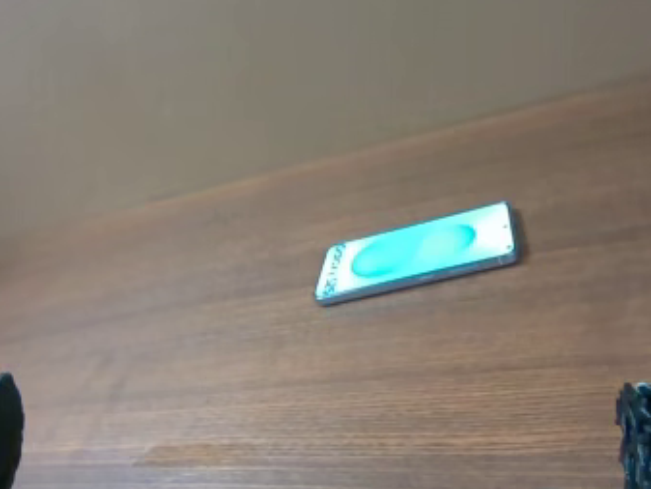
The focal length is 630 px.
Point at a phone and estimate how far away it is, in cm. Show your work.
Position in the image: (449, 246)
Edge pixels: (316, 280), (513, 231)
Apparent size = √((513 - 316)² + (280 - 231)²) = 203 px
Actual size ≈ 14.6 cm
Distance from the camera = focal length × actual size / apparent size = 630 × 14.6 / 203 = 45.3 cm
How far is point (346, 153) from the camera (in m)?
0.68
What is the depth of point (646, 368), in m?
0.30
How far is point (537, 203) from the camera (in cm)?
45.0
